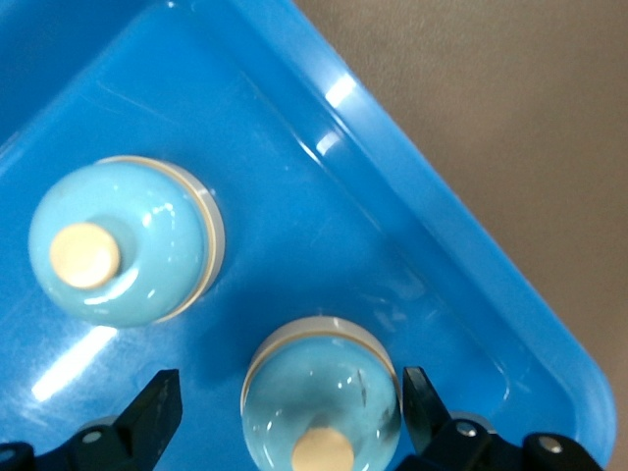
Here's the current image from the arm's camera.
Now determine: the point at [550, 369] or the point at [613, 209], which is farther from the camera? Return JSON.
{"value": "point at [613, 209]"}

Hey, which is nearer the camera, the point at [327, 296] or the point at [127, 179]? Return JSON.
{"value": "point at [127, 179]"}

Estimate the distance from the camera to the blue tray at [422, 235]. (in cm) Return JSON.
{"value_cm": 13.1}

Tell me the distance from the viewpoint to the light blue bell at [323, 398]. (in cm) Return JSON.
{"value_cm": 12.7}

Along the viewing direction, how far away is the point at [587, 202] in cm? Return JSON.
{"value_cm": 15.6}

